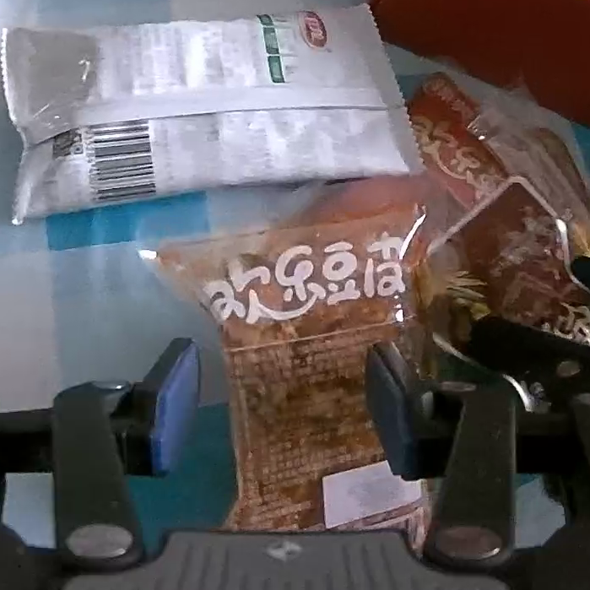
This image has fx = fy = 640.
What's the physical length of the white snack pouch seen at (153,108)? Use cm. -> Approx. 13.6 cm
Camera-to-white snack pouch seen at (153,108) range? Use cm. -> Approx. 20.1 cm
